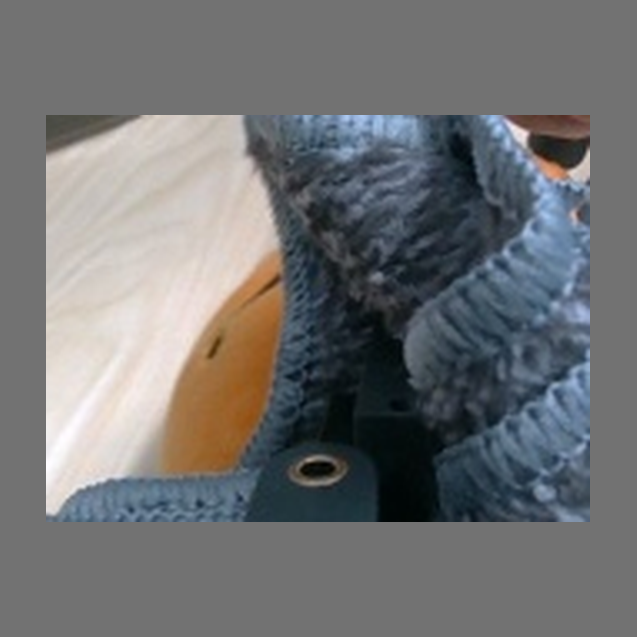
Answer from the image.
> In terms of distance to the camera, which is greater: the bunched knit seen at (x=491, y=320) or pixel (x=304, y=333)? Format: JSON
{"value": "pixel (x=304, y=333)"}
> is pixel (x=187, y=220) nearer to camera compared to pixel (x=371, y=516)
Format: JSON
{"value": false}
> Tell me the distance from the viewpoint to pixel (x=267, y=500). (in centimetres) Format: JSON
{"value_cm": 7.0}
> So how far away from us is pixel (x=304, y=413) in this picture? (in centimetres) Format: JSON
{"value_cm": 10.2}
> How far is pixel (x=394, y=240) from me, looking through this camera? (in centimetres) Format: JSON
{"value_cm": 8.3}
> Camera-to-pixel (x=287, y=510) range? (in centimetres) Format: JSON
{"value_cm": 6.8}
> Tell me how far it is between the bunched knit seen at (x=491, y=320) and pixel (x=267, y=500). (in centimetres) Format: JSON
{"value_cm": 2.7}
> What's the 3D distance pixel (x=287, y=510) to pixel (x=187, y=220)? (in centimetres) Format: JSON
{"value_cm": 25.6}
